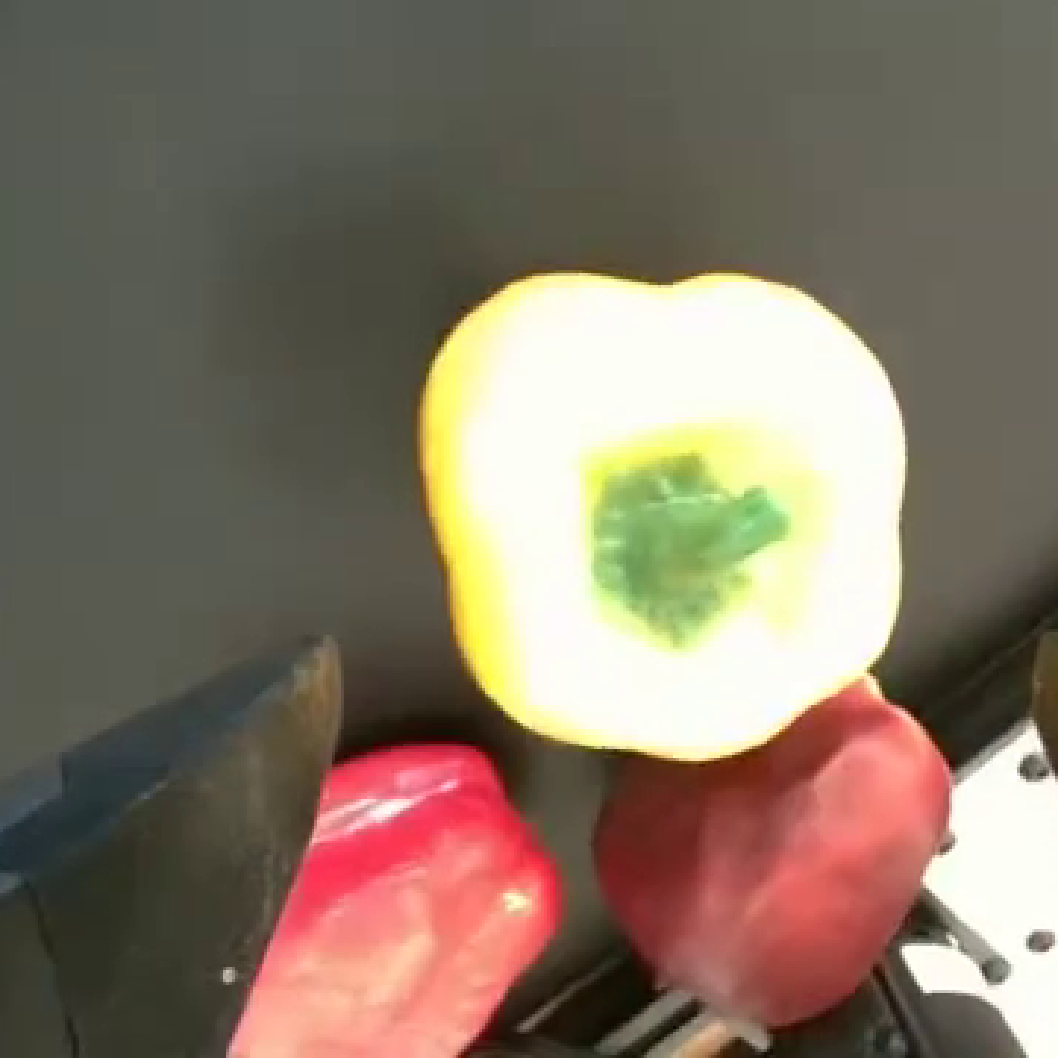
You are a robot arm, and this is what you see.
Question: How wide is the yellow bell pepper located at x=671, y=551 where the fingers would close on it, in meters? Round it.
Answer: ~0.07 m

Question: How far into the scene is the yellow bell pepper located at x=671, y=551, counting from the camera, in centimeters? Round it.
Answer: ~13 cm

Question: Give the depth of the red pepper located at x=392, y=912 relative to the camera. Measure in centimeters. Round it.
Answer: ~19 cm

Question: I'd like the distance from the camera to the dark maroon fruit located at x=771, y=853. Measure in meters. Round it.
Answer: ~0.19 m

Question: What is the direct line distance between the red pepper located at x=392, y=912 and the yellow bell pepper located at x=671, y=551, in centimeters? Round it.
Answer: ~10 cm

